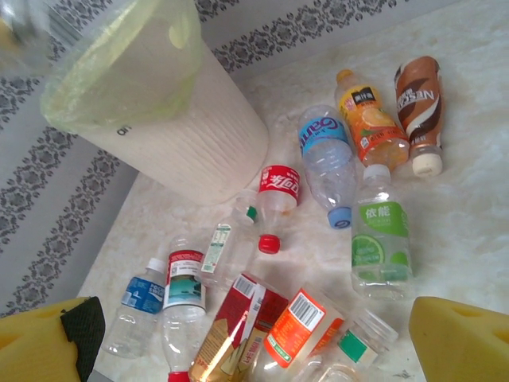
- forward distance from the jaw tips along the gripper's axis to the loose red cap seen at 268,243 (cm): 29
- the loose red cap seen at 268,243 left-right offset from the gripper axis (cm; use signs: + is right): 2
